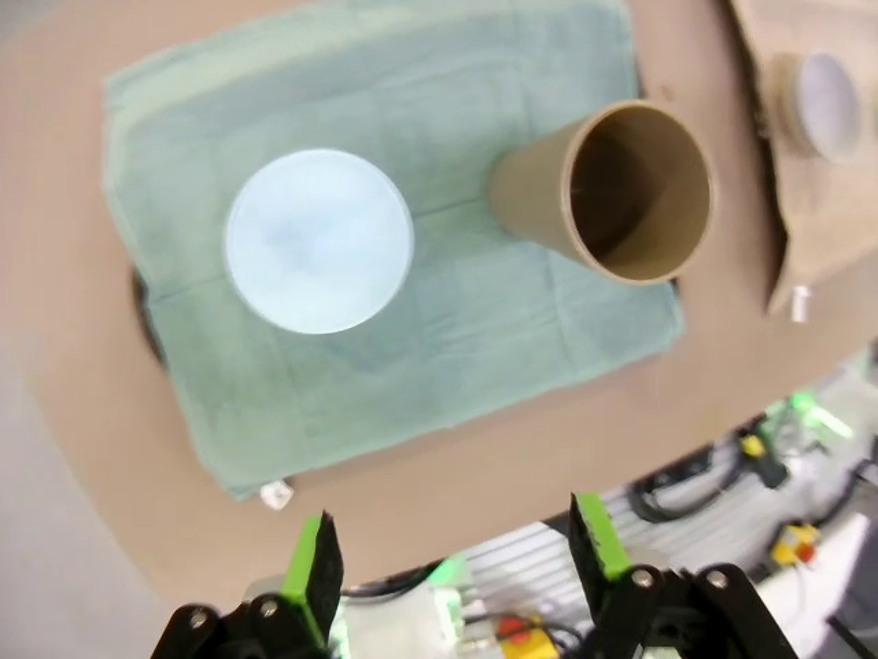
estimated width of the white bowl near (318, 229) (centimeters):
12
